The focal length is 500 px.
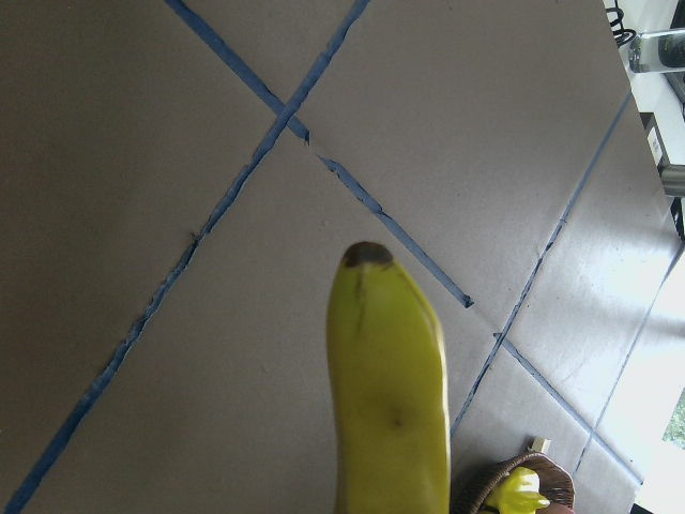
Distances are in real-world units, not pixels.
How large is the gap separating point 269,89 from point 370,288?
246 mm

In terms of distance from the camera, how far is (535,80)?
541 millimetres

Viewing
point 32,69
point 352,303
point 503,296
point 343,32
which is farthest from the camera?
point 503,296

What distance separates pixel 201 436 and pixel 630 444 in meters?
0.961

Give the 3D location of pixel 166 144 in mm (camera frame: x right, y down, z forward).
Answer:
(-110, -72, 311)

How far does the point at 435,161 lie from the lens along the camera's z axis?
0.467 m

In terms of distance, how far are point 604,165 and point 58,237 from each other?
665 millimetres

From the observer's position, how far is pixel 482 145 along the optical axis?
50.7 cm

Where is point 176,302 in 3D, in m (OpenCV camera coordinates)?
(-0.113, 0.029, 0.336)

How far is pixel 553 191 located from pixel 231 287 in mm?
435

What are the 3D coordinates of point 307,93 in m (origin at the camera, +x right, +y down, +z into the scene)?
(-0.026, -0.123, 0.367)

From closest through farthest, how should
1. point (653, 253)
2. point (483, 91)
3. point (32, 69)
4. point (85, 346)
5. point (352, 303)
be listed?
point (352, 303), point (32, 69), point (85, 346), point (483, 91), point (653, 253)

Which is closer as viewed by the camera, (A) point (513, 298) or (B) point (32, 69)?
(B) point (32, 69)

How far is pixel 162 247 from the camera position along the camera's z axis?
32.2cm

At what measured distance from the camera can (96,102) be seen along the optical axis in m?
0.282

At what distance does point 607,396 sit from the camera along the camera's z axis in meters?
0.862

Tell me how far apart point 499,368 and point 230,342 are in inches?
14.93

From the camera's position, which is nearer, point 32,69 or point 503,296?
point 32,69

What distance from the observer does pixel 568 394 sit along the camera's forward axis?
2.491 feet

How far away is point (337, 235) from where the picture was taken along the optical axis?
41.2 cm

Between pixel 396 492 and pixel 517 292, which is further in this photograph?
pixel 517 292

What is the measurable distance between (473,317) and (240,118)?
1.145 feet

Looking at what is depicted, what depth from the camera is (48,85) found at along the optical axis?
0.874 ft
